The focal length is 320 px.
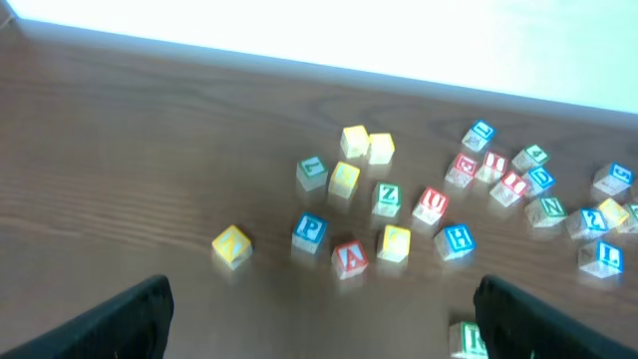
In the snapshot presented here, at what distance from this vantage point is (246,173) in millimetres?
423

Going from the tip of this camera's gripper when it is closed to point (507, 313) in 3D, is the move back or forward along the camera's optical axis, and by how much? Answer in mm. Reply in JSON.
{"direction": "back", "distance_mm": 19}

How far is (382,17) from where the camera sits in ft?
1.561

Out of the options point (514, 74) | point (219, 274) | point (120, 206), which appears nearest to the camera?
point (219, 274)

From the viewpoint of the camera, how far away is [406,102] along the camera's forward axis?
52.4 cm

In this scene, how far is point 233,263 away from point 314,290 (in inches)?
3.64

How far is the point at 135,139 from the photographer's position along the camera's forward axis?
17.04 inches

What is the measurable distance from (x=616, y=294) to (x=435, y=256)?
8.91 inches

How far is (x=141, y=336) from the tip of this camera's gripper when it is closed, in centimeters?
4.8

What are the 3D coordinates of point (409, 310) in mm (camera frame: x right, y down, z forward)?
(97, 144, 356)

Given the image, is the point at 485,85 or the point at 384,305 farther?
the point at 485,85

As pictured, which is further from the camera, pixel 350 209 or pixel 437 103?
pixel 437 103

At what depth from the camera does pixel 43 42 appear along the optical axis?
509mm

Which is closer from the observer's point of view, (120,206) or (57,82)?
(120,206)

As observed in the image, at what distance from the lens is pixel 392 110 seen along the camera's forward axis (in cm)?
51.1

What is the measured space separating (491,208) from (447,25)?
0.274 m

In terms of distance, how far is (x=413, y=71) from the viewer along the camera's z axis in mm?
548

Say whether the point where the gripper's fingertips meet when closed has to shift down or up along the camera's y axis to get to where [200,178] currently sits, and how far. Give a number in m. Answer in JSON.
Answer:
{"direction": "up", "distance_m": 0.036}

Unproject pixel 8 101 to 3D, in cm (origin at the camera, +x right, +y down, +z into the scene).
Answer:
(-43.2, -10.9, 44.3)

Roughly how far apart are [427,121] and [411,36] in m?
0.132

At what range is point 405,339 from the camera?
340 mm

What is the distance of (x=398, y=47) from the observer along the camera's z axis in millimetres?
514

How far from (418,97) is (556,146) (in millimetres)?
231

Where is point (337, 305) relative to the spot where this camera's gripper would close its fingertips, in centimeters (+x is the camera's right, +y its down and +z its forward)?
(1.8, 10.3, 25.5)

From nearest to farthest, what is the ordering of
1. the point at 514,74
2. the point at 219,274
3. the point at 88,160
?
the point at 219,274 → the point at 88,160 → the point at 514,74

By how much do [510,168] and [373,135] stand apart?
0.217 meters

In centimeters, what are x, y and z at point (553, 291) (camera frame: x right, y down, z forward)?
(27.9, 13.4, 38.4)
